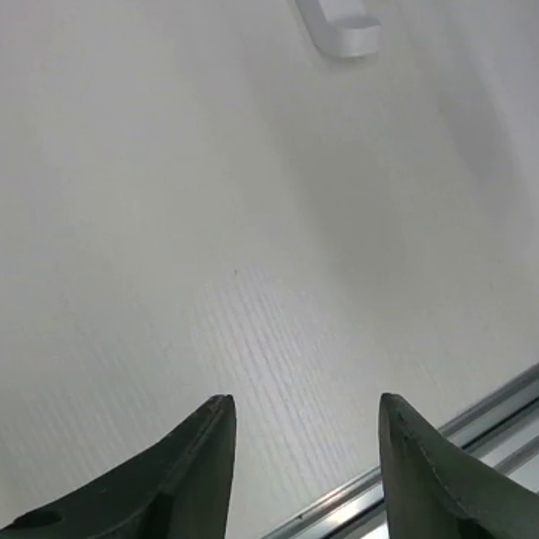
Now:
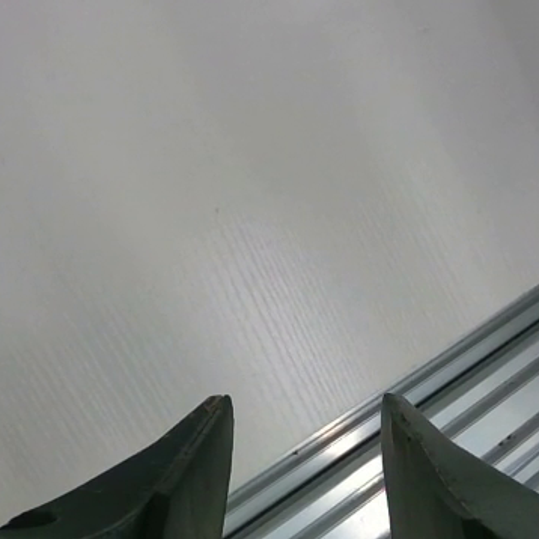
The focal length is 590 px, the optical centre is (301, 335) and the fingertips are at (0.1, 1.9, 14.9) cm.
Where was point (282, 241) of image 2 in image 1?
[297, 304]
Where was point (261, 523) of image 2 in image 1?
out of view
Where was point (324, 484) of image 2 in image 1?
out of view
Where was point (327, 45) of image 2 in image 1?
[351, 120]
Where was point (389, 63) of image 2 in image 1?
[410, 139]
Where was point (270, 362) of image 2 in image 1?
[280, 423]
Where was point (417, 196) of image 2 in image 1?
[431, 268]
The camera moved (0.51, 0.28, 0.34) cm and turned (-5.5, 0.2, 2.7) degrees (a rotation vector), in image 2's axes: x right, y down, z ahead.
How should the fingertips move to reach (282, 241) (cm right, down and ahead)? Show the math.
In image 1: (297, 304)
Lens distortion: small
With the camera's turn undone = (297, 304) rotated by (5.5, -0.2, -2.7) degrees = (292, 247)
Parallax in x = 292 - 282 = 10 px
Pixels from centre = 292 - 301 = -9 px
Depth = (focal length * move right - pixels from centre * move ahead) / parallax = (590 * 0.51 - (-9) * 0.34) / 10 = (300.9 - (-3.06)) / 10 = 303.96 / 10 = 30.4 cm
Right of the camera = (x - centre x) * depth / focal length = (282 - 301) * 30.4 / 590 = -1.0 cm
Down from the camera = (y - centre y) * depth / focal length = (241 - 335) * 30.4 / 590 = -4.8 cm
Offset = (right, down, depth) - fingertips = (-1.0, -4.8, 30.4) - (0.1, 1.9, 14.9) = (-1.1, -6.7, 15.5) cm
Between the fingers? no
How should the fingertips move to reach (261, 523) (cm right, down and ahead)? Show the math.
In image 1: out of view, so can't triangulate
Depth: about 29.9 cm
Right of the camera = (x - centre x) * depth / focal length = (261 - 301) * 29.9 / 590 = -2.0 cm
Down from the camera = (y - centre y) * depth / focal length = (523 - 335) * 29.9 / 590 = 9.5 cm
Offset = (right, down, depth) - fingertips = (-2.0, 9.5, 29.9) - (0.1, 1.9, 14.9) = (-2.1, 7.6, 15.0) cm
Between the fingers? no
